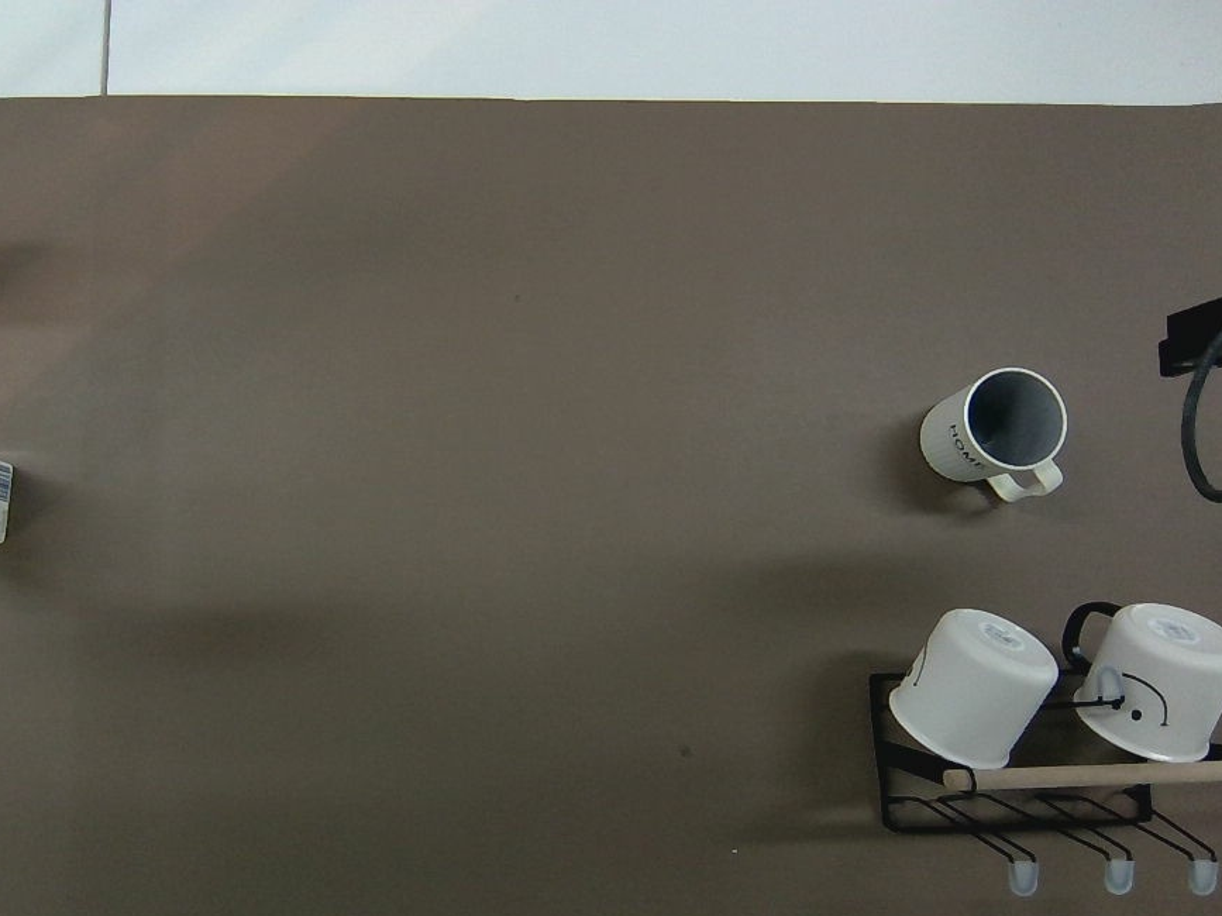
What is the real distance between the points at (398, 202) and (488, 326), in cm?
14.3
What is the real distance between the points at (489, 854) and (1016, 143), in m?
0.799
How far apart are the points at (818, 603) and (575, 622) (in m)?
0.213
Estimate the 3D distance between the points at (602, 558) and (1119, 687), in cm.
39.8
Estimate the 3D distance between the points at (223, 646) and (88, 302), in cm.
33.7
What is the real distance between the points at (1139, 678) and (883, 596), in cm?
20.1
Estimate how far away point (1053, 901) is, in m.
0.818
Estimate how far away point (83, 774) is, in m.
0.823
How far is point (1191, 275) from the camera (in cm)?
87.7
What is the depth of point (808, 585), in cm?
84.9
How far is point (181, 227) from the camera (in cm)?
88.5
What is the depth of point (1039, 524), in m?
0.850
